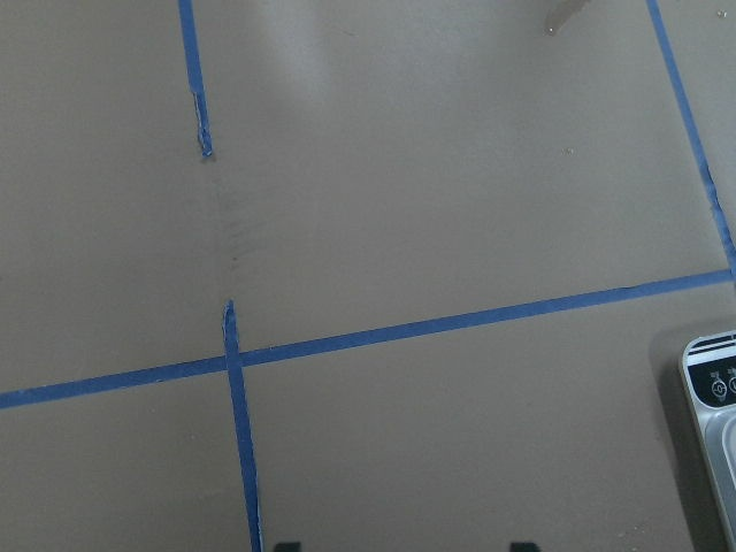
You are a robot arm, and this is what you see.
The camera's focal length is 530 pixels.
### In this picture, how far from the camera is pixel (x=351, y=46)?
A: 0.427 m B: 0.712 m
A

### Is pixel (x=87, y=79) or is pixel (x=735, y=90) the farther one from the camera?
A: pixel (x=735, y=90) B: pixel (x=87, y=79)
A

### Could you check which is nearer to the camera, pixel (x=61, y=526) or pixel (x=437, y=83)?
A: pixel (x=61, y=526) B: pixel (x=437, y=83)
A

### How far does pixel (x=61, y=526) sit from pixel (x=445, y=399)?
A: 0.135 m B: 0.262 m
B

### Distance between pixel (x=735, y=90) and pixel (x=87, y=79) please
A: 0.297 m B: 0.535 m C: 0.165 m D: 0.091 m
B

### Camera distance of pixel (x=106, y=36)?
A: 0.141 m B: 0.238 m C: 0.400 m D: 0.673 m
C

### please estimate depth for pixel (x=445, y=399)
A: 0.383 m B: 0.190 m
A

